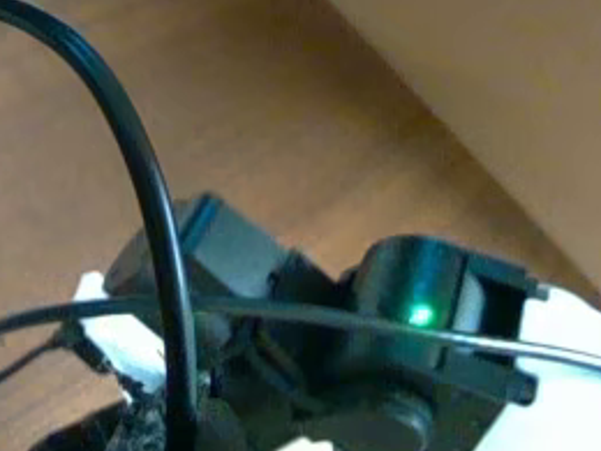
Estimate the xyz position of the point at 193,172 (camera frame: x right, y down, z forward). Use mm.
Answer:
(-113, -56, 773)

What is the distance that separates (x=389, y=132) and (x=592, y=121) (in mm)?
233

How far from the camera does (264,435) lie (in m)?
0.362

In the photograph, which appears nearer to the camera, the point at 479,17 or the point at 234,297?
the point at 234,297

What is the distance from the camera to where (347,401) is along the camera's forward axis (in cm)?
29.6

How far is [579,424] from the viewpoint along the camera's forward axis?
29.4 centimetres

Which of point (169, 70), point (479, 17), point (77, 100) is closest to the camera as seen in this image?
point (77, 100)

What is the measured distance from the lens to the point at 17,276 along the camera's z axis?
2.035 feet

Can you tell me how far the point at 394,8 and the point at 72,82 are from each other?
460mm

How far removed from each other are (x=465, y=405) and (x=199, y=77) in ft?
2.061

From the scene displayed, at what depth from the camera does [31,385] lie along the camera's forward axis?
58.4cm

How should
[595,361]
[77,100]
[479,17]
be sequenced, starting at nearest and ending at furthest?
[595,361]
[77,100]
[479,17]

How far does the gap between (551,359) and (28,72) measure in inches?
23.82

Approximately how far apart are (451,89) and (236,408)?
0.737 metres

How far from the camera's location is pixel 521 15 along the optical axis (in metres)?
0.914

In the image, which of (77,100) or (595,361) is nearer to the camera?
(595,361)

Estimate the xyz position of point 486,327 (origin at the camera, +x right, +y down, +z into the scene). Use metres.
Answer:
(0.070, 0.039, 0.306)

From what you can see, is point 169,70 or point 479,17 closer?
point 169,70

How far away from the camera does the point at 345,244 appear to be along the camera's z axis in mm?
837

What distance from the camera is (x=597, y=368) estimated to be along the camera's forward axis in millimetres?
289

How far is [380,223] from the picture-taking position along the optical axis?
882mm

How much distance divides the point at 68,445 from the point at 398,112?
721 mm

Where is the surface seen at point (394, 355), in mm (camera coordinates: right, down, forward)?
(33, 47, 288)
